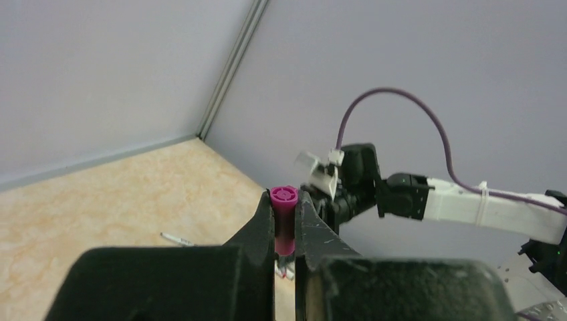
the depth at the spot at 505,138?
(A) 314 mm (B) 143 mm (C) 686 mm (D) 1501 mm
(C) 686 mm
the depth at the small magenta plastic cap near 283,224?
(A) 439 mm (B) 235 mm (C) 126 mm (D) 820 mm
(C) 126 mm
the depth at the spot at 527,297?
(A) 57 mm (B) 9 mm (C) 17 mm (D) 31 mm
(D) 31 mm
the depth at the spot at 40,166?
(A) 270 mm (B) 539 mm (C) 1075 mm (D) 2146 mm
(B) 539 mm
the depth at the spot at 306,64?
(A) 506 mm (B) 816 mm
(B) 816 mm
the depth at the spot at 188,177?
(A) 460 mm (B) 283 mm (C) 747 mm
(C) 747 mm
